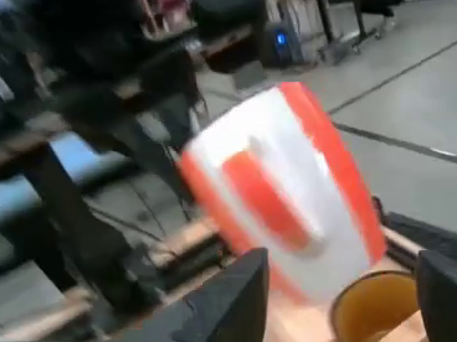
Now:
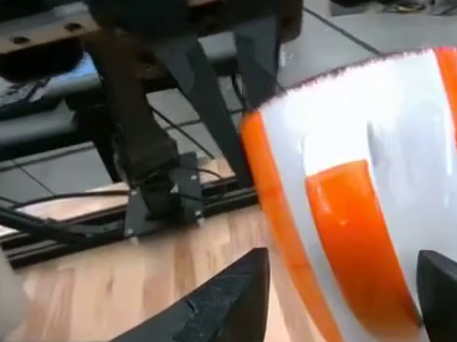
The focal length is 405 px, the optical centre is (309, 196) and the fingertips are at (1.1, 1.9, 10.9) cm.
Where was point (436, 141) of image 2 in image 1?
[297, 137]
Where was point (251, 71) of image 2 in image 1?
[176, 129]
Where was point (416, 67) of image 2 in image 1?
[271, 98]
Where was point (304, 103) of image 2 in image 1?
[212, 134]
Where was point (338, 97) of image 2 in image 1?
[233, 123]
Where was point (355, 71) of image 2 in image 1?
[236, 109]
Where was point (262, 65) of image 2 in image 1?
[182, 123]
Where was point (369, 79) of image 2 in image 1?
[246, 112]
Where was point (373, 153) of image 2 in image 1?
[257, 149]
